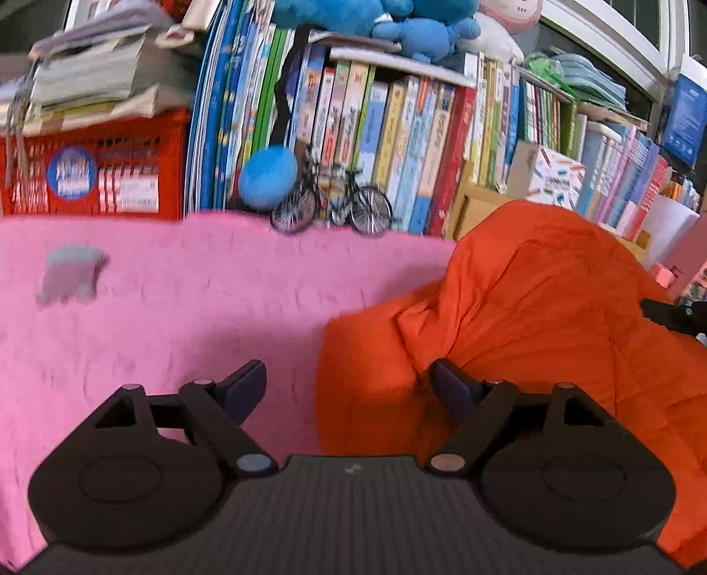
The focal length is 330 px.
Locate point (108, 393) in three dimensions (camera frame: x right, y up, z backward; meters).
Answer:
(-0.139, -0.061, -0.143)

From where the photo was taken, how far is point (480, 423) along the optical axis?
0.240 feet

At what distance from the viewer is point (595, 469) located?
1.84 inches

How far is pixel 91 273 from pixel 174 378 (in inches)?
5.77

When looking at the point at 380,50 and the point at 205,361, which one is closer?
the point at 205,361

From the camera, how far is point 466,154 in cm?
46.0

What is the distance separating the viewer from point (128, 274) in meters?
0.247

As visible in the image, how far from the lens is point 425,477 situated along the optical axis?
0.184 ft

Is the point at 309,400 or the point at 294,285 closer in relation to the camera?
the point at 309,400

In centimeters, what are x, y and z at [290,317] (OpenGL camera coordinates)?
(-4.6, -2.3, -24.4)

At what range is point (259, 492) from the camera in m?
0.051

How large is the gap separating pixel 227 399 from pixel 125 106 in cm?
30.6

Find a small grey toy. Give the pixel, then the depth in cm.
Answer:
(71, 274), 20.8 cm

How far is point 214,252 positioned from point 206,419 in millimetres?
270

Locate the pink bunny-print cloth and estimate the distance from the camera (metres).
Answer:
[176, 309], 0.224 metres

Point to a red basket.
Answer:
(96,172)

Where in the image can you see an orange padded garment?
(544, 309)

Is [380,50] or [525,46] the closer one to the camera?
[380,50]

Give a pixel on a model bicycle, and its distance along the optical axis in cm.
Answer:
(331, 203), 41.7 cm

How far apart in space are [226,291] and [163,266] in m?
0.077

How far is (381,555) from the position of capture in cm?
3.8

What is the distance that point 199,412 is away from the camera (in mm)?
75

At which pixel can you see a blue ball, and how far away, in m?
(267, 177), 0.347 m
